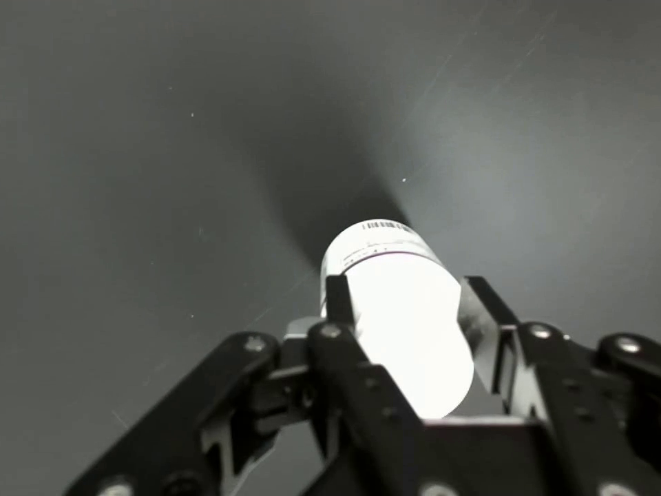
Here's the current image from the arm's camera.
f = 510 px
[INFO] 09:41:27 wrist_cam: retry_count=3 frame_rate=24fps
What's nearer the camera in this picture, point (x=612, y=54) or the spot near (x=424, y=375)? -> the spot near (x=424, y=375)
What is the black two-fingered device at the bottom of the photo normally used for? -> Gripping and picking up objects
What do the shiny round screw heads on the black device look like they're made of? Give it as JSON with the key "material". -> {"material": "metal"}
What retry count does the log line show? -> 3 retries
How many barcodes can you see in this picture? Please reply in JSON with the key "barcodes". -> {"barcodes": 1}
